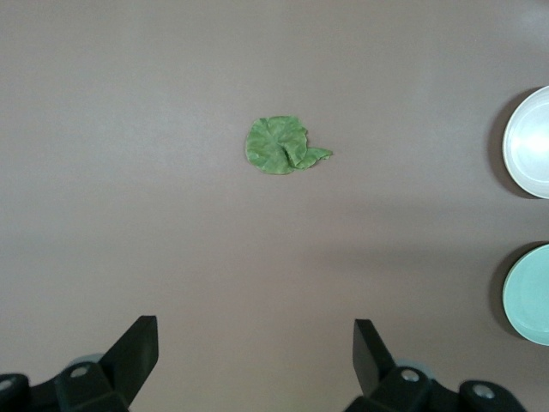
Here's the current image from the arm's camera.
Operator: How far is the point at (x=226, y=188) from the point at (x=507, y=44)?
A. 116.8 centimetres B. 55.3 centimetres C. 246.9 centimetres
Robot: B.
Operator: How far is the point at (x=517, y=355) from the lettuce at (x=280, y=146)?
A. 31.7 centimetres B. 60.8 centimetres
Robot: B.
Operator: How far is the point at (x=455, y=20) from the cream-white plate at (x=529, y=142)?
A. 113.1 centimetres B. 53.3 centimetres C. 25.1 centimetres D. 11.9 centimetres
Robot: C.
Operator: How far is the point at (x=423, y=266) from the point at (x=165, y=366)?
A. 32.1 centimetres B. 53.5 centimetres
Robot: B.
Operator: The point at (x=402, y=362): less than 33 centimetres from camera?
A. No B. Yes
Robot: A.
